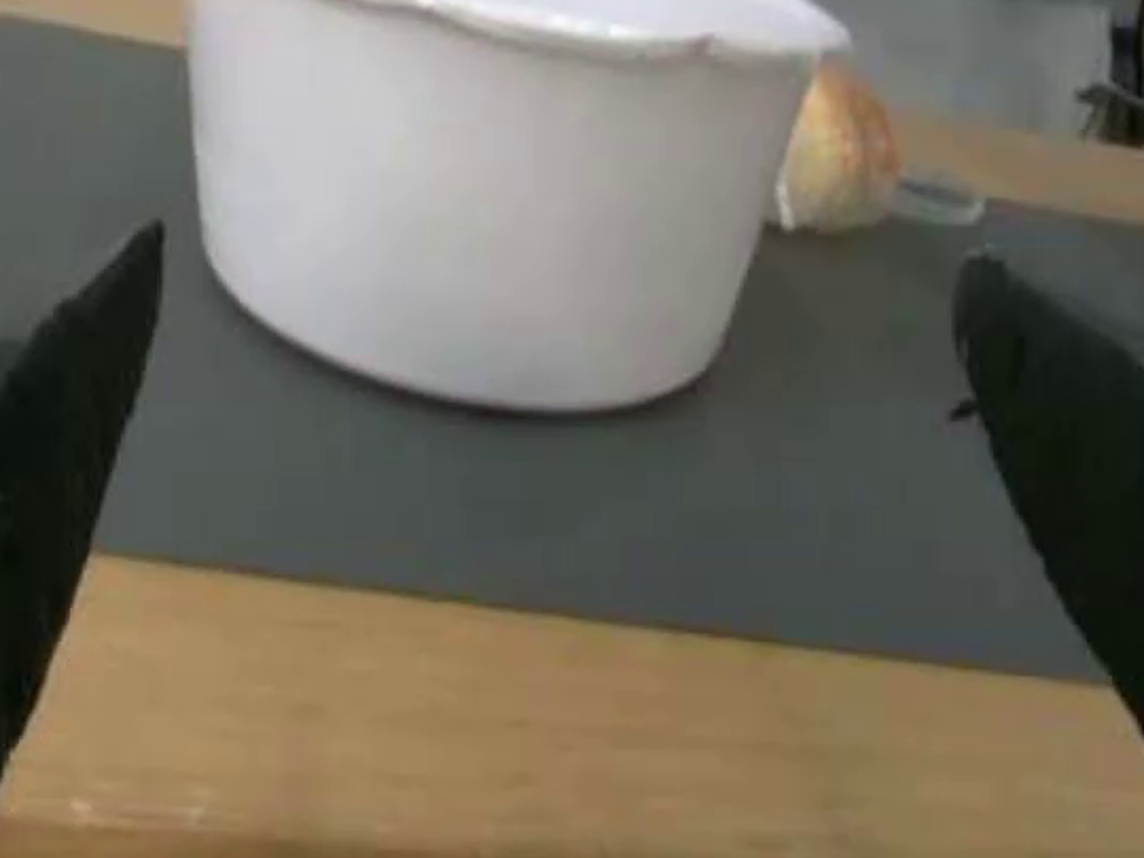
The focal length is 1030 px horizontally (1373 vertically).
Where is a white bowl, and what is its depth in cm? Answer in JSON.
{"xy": [494, 130], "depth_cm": 25.4}
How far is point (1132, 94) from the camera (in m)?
2.055
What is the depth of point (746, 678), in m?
0.227
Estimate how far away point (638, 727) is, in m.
0.211
